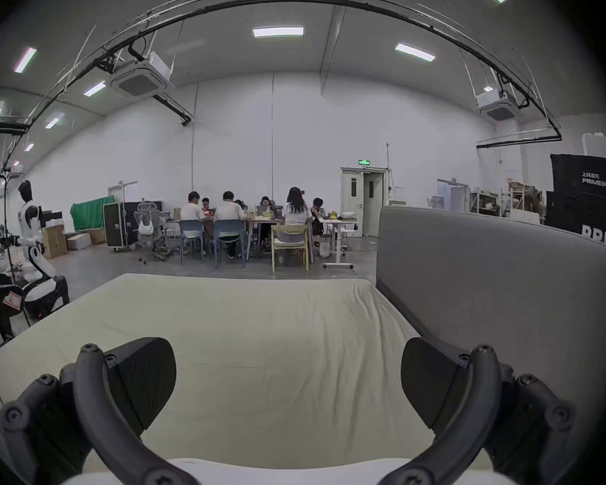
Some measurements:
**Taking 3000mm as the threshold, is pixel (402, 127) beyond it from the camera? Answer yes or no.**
Yes

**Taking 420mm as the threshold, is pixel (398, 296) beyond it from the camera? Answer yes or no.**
Yes

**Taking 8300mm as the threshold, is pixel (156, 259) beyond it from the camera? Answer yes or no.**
No

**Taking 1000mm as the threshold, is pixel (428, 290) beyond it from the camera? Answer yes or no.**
No

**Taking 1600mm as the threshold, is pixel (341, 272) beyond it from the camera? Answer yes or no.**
Yes

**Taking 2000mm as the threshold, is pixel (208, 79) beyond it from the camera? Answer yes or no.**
Yes

